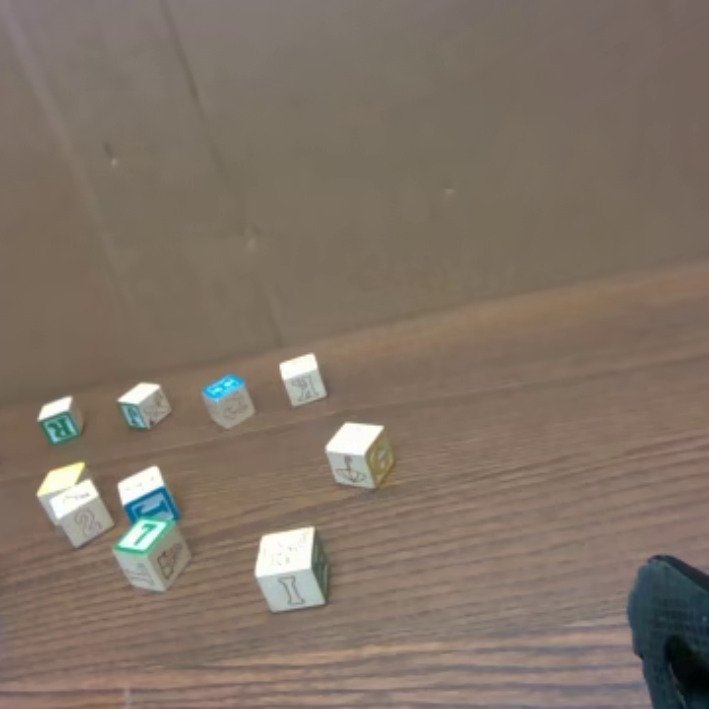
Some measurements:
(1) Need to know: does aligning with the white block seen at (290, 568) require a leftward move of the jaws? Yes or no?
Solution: Yes.
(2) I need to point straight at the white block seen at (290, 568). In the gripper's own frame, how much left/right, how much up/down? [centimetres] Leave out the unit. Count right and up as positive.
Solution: -2.0, -16.5
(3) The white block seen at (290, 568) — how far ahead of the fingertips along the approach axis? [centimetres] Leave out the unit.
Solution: 17.9
